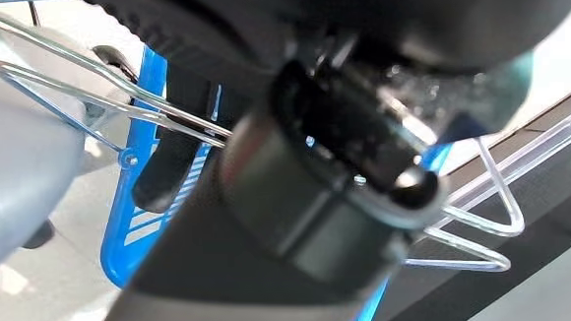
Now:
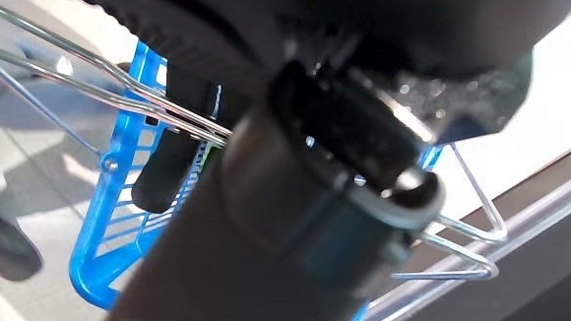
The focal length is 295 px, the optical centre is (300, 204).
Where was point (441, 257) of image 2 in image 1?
hidden
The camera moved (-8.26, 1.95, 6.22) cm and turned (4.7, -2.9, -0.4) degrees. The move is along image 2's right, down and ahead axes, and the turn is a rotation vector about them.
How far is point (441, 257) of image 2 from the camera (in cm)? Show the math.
Same point in image 1: hidden, so can't triangulate
Depth by eye: about 52.6 cm
